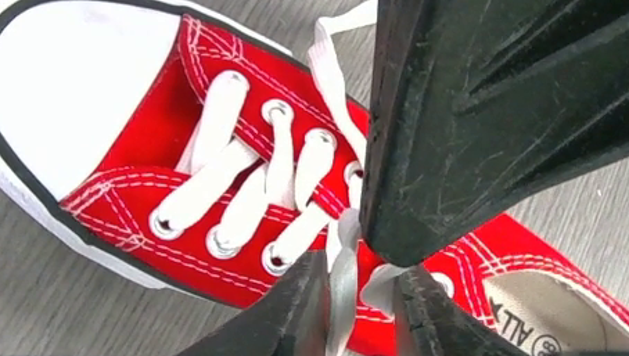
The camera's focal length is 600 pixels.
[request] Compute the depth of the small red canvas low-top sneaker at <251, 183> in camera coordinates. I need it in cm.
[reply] 17.6 cm.
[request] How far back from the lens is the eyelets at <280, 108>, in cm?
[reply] 18.7 cm.
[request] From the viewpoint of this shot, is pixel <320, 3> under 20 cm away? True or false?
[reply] False.
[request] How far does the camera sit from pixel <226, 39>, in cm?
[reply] 19.4 cm.
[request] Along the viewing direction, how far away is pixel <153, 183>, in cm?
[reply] 17.1 cm.
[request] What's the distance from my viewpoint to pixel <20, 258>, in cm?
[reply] 20.1 cm.
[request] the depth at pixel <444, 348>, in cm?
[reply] 8.4 cm.
